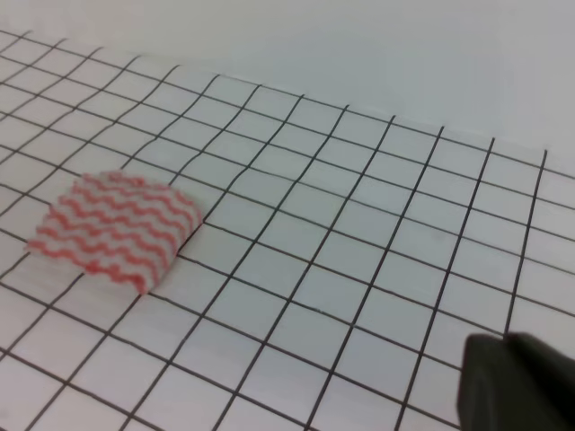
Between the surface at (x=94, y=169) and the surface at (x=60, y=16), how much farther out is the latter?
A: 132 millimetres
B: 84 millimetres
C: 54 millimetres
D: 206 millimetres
A
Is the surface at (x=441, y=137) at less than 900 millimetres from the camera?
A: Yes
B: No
A
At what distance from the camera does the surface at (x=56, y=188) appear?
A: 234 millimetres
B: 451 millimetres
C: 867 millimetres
B
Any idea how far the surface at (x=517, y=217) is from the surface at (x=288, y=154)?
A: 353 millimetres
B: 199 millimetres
B
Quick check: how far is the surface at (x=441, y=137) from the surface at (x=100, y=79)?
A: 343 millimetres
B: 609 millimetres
A
